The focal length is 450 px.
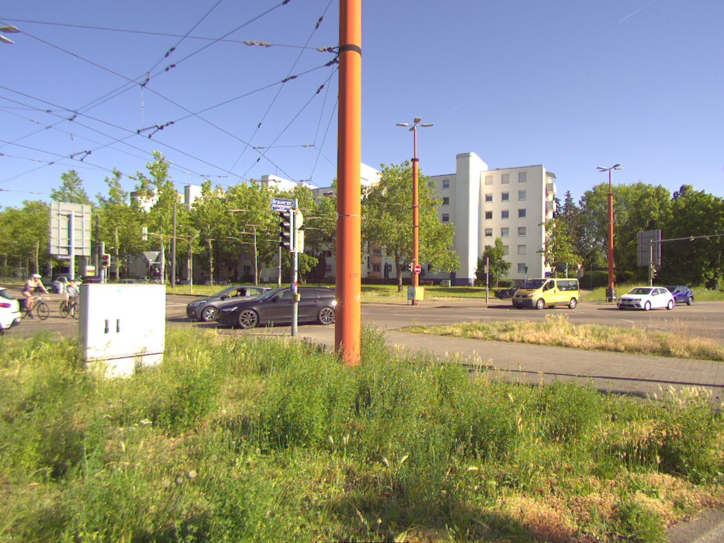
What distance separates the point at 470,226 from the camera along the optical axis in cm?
7019

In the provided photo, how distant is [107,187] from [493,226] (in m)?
54.4

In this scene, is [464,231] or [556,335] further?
[464,231]

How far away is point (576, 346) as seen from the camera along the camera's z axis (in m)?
10.2

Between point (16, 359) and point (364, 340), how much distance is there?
501cm

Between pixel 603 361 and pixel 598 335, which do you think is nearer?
pixel 603 361

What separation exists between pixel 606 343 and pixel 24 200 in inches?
3029

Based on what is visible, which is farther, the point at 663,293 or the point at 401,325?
the point at 663,293

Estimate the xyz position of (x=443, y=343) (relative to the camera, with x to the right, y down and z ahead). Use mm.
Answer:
(1972, 1670, 10699)

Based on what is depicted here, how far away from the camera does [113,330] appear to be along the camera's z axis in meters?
6.84

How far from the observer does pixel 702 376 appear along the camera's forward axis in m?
6.91

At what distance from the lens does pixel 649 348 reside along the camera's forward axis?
32.2 ft

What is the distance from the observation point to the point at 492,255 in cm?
5941

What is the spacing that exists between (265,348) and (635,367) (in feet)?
21.4

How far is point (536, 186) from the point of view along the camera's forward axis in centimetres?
6907

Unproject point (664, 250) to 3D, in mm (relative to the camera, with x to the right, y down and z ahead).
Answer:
(40278, -2727, 58233)

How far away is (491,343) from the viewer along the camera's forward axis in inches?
412

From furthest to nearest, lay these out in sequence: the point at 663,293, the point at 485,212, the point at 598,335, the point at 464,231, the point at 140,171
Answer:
the point at 485,212 → the point at 464,231 → the point at 140,171 → the point at 663,293 → the point at 598,335

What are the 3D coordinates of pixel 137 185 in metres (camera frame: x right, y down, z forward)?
(-21.97, -8.08, 44.22)

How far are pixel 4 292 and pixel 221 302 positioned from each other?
7205 mm

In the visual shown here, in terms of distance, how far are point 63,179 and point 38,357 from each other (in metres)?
61.4

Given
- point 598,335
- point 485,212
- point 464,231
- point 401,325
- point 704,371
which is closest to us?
point 704,371

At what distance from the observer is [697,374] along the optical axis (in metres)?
7.06
